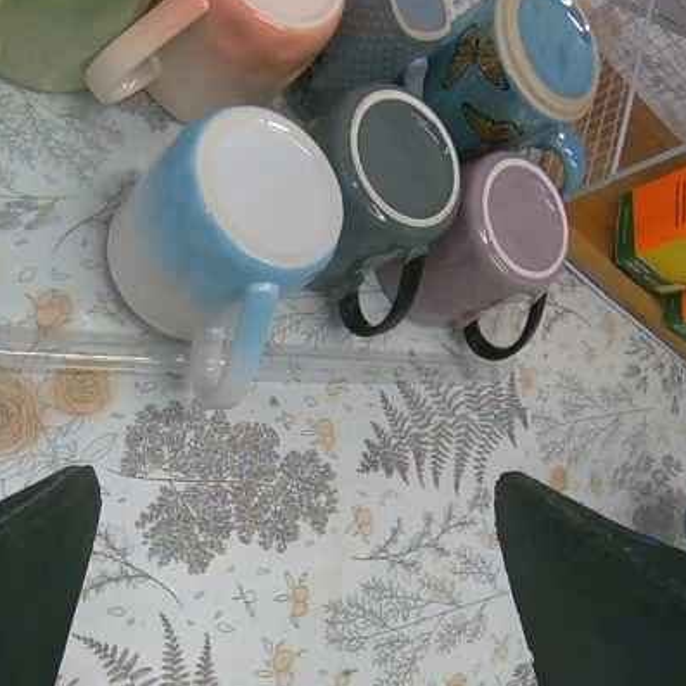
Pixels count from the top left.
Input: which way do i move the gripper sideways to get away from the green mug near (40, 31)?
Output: right
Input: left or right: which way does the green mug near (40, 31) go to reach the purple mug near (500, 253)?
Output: right
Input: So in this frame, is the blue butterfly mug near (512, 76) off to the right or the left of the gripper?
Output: right
